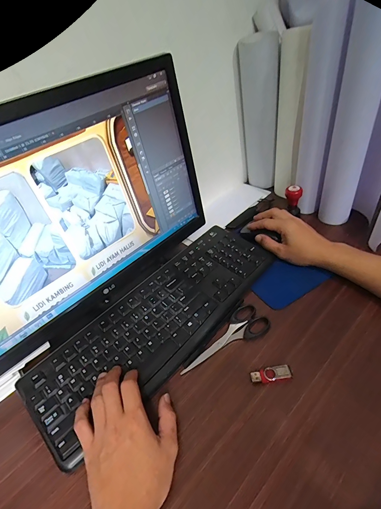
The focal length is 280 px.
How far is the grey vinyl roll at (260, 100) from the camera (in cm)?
63.7
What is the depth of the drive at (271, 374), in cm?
36.9
